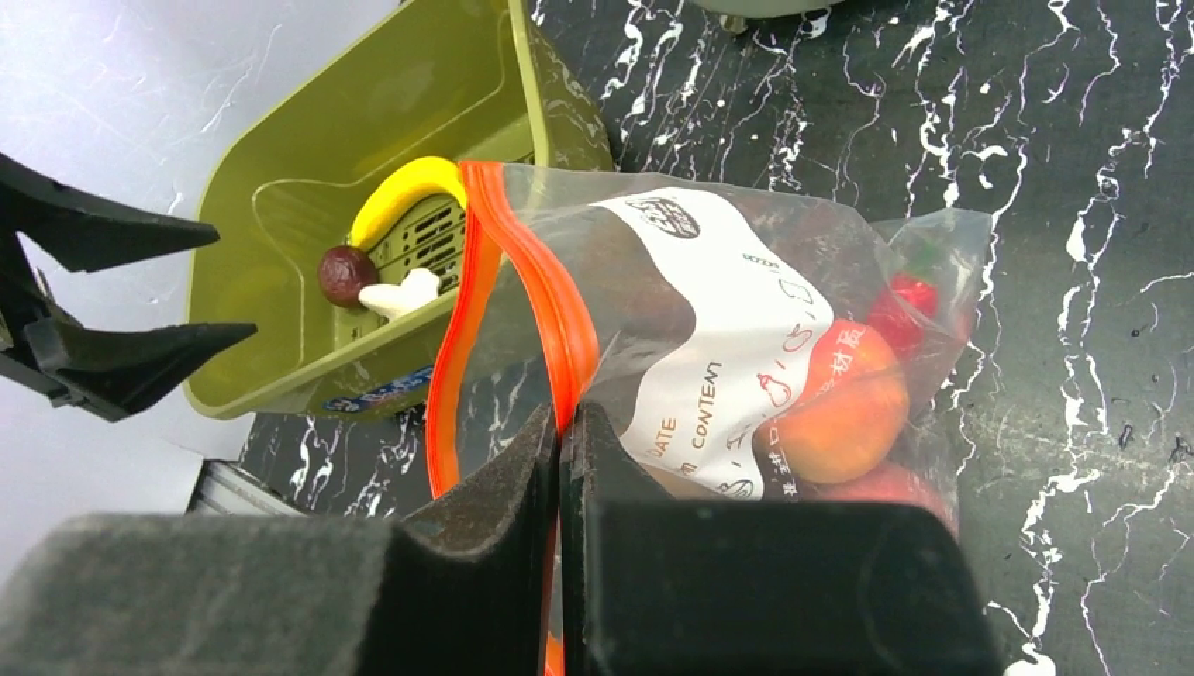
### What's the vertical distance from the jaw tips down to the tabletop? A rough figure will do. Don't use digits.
eleven inches

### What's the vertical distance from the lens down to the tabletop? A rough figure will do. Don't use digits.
sixteen inches

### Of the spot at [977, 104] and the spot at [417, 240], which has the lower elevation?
the spot at [977, 104]

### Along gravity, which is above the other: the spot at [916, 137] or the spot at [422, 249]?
the spot at [422, 249]

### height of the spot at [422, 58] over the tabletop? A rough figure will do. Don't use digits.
five inches

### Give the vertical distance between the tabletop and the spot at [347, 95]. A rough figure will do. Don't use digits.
six inches

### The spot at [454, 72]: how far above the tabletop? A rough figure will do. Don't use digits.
four inches

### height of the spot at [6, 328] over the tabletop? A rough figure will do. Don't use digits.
thirteen inches

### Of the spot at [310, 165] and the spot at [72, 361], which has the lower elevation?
the spot at [310, 165]

